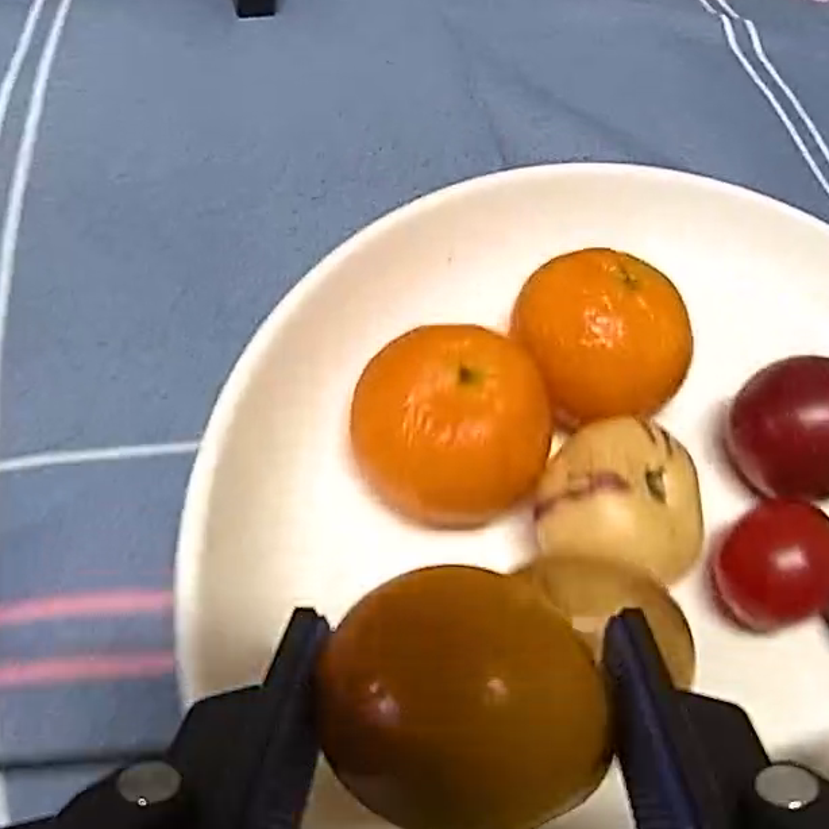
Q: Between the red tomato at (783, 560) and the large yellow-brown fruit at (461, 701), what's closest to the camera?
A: the large yellow-brown fruit
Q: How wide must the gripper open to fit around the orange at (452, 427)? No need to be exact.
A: around 4 centimetres
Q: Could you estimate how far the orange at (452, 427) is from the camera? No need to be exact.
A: around 17 centimetres
